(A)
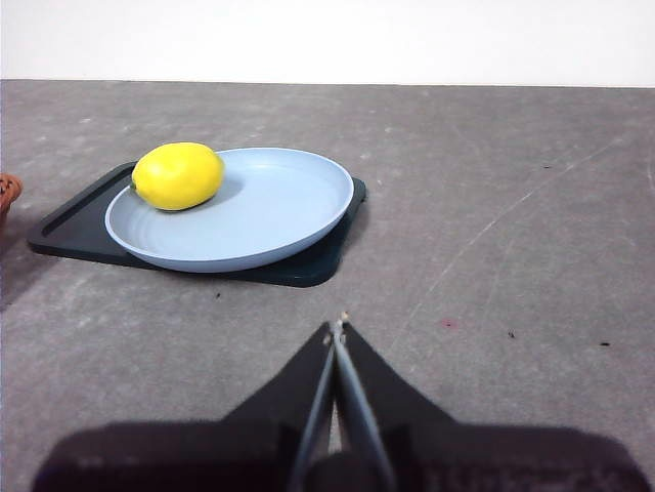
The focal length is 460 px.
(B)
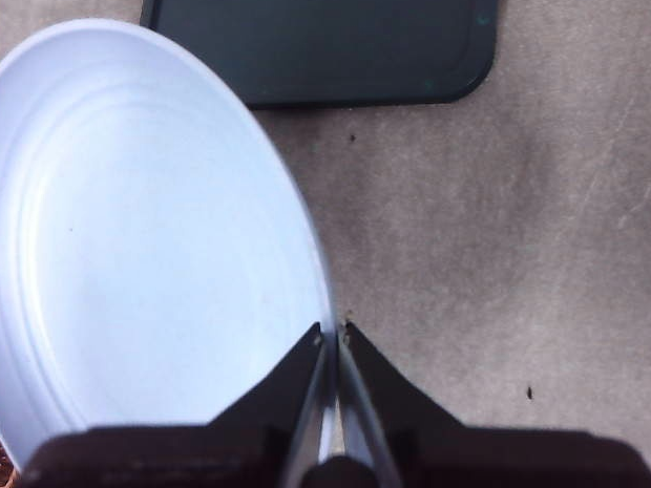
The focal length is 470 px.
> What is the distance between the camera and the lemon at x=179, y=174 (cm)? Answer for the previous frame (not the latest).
37.9 cm
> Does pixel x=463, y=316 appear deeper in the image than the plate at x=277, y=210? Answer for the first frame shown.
no
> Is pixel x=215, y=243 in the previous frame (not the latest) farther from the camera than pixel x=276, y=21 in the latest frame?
yes
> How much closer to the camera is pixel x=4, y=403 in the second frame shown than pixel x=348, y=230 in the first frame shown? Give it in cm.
16.9 cm
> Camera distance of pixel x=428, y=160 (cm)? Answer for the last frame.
26.0 cm
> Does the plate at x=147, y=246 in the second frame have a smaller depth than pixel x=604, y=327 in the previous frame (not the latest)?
yes
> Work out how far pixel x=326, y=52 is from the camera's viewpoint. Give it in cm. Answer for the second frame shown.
29.2 cm
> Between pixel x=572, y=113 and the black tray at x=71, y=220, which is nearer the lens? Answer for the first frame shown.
the black tray at x=71, y=220
